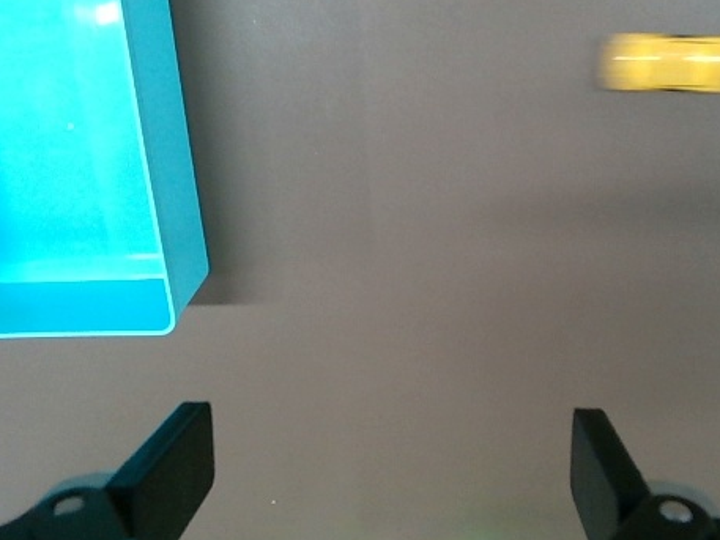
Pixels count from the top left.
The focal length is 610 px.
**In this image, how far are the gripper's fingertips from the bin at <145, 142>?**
38.5 cm.

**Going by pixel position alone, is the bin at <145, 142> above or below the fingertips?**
Above.

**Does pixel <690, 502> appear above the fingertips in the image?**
No.

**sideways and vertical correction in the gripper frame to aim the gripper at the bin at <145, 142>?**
Left 21.0 cm and up 8.8 cm.

